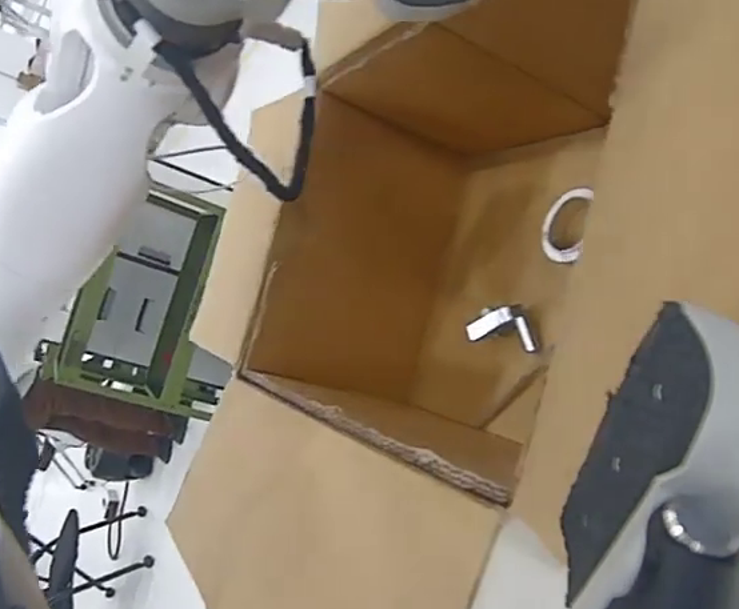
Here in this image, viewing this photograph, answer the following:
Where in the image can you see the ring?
(566, 224)

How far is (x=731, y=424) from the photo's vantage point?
8.0cm

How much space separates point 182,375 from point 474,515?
6.017ft

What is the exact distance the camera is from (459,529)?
0.753ft

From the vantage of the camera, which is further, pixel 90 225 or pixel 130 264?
pixel 130 264

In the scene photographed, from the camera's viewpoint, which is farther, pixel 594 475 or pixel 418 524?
pixel 418 524

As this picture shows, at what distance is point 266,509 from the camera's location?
13.53 inches

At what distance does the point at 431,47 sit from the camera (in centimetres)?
39.8

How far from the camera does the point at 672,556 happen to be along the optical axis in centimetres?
7.1

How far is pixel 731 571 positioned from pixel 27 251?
34.8cm

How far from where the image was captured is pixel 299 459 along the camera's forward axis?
34.1 centimetres

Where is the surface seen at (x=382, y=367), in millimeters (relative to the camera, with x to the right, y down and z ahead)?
(6, 54, 535)

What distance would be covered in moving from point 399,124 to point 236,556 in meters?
0.360

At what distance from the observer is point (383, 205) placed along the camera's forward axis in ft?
1.789

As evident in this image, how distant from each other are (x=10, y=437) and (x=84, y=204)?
0.853 ft

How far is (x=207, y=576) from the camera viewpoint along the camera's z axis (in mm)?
361

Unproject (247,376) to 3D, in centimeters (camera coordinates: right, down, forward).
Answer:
(-9.4, 5.4, 46.6)

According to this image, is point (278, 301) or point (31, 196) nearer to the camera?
point (31, 196)
